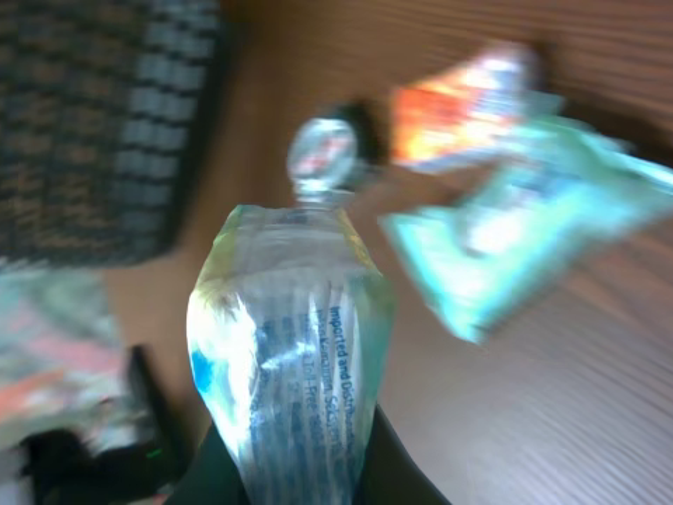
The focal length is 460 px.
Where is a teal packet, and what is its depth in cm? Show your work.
Location: (485, 250)
Edge pixels: (418, 286), (627, 154)
Apparent size = sqrt((627 - 418)**2 + (286 - 154)**2) = 247 px
Actual size ~ 11.6 cm
Distance from the camera = focal length * actual size / apparent size = 460 * 11.6 / 247 = 21.6 cm
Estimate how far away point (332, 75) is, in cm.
38.7
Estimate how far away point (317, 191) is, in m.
0.350
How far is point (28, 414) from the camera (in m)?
1.119
